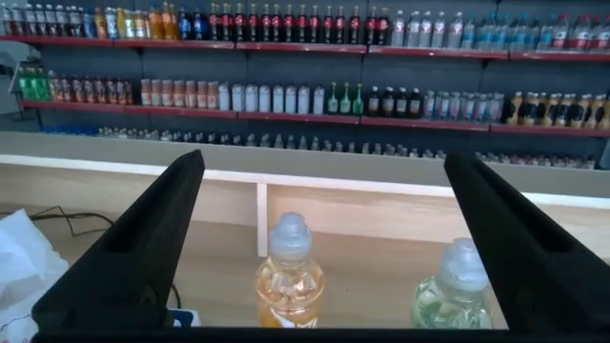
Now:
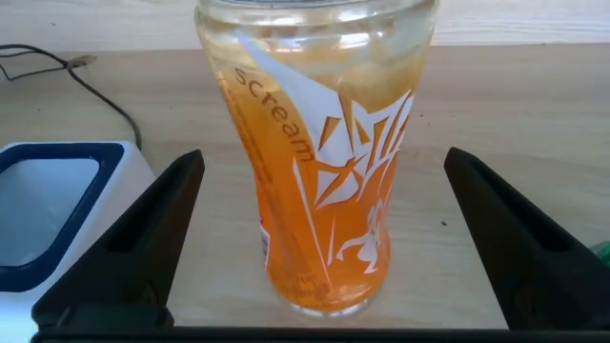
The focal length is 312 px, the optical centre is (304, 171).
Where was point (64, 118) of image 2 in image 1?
hidden
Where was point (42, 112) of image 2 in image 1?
hidden
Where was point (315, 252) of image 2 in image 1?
out of view
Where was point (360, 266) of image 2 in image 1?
out of view
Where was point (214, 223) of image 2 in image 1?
out of view
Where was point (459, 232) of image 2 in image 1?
out of view
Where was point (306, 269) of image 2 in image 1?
out of view
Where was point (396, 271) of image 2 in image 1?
out of view
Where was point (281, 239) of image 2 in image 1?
out of view
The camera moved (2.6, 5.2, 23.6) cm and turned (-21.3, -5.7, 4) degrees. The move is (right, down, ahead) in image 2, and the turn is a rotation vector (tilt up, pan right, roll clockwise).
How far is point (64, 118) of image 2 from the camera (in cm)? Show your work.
Same point in image 1: hidden, so can't triangulate
Depth by eye: about 35.0 cm
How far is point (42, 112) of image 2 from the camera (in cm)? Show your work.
Same point in image 1: hidden, so can't triangulate
Depth by eye: about 36.1 cm
